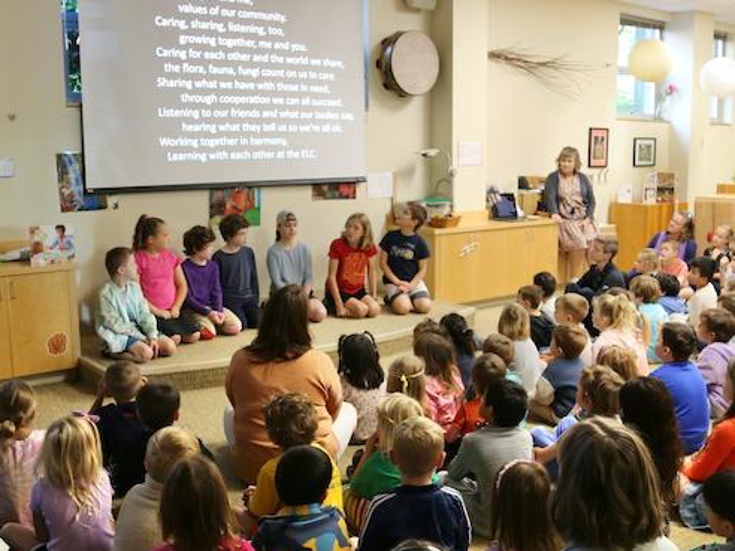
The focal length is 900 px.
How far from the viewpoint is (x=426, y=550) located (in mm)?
1817

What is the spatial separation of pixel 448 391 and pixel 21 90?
3.61 m

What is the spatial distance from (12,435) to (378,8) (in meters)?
5.51

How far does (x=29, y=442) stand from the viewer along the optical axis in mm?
3208

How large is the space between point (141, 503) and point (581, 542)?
4.54 feet

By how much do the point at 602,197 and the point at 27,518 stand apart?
8.16 metres

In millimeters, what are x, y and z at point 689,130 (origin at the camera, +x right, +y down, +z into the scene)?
(3846, -1730, 10657)

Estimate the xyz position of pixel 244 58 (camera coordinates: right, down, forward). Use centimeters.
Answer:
(-93, -164, 688)

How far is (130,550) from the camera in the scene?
2557mm

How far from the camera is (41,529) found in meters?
2.99

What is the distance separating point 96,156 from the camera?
6.29m

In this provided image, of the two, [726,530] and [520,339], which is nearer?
[726,530]

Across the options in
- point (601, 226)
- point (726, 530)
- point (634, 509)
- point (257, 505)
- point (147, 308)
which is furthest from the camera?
point (601, 226)

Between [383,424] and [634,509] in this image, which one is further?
[383,424]

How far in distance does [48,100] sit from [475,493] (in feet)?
13.6

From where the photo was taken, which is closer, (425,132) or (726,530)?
(726,530)

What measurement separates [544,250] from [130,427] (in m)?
5.83

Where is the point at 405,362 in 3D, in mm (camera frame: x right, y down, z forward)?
(157, 356, 3693)

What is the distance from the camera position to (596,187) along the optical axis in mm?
10068

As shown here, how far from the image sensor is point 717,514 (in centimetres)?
226

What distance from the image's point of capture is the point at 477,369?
360 cm

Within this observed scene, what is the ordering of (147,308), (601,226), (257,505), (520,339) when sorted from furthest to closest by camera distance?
(601,226)
(147,308)
(520,339)
(257,505)

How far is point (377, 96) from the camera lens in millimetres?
7841
